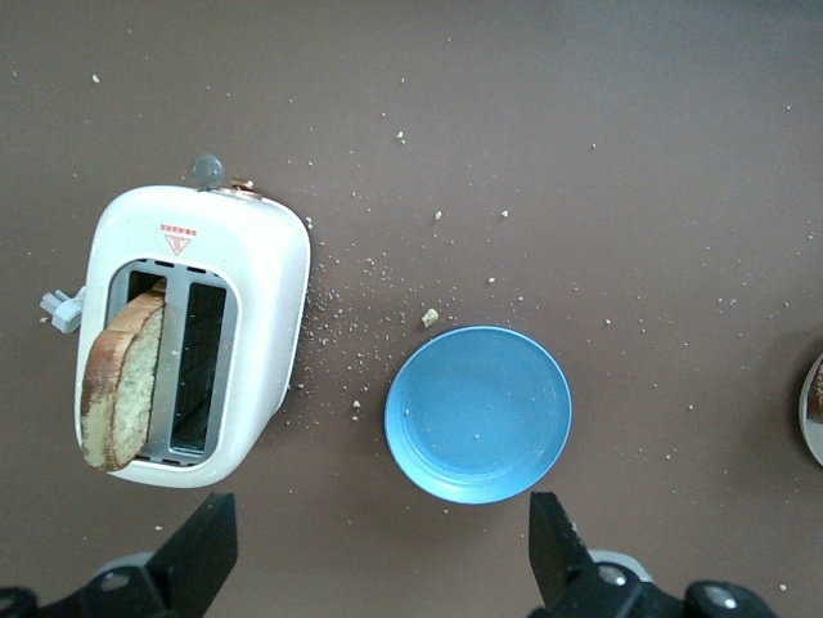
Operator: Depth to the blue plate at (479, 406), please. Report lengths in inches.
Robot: I'd say 21.2 in.
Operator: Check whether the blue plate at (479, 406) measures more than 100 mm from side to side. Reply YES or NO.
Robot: YES.
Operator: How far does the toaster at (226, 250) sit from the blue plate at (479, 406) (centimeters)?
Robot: Roughly 31.5 cm in a straight line.
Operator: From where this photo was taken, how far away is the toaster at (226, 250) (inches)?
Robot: Around 13.3 in.
